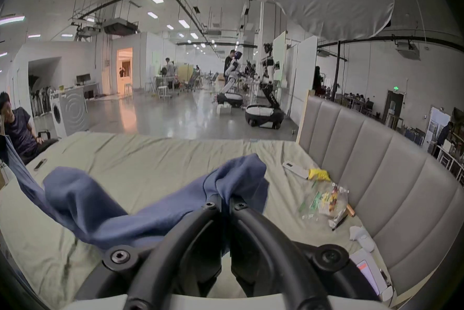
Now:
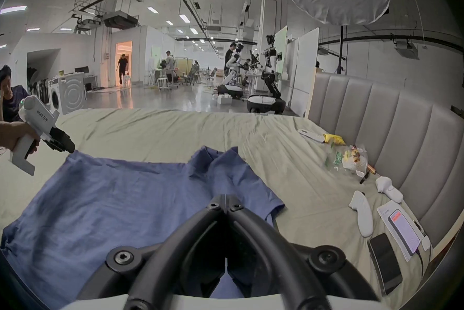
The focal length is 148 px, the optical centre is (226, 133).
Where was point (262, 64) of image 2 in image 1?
[259, 75]
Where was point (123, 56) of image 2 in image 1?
[124, 62]
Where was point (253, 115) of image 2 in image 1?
[241, 144]
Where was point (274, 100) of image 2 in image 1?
[272, 111]
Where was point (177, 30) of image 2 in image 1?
[178, 34]
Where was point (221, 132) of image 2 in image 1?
[205, 169]
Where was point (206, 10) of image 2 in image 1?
[206, 14]
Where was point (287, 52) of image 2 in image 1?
[286, 58]
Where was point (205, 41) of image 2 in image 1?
[206, 45]
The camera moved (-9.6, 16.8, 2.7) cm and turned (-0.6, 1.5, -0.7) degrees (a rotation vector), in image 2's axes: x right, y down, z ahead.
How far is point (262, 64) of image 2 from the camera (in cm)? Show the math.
Match in image 1: (259, 75)
Lens distortion: too large to triangulate
Depth ~ 237.9 cm
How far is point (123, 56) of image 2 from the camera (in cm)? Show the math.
Match in image 1: (124, 62)
Lens distortion: too large to triangulate
Depth ~ 540.8 cm
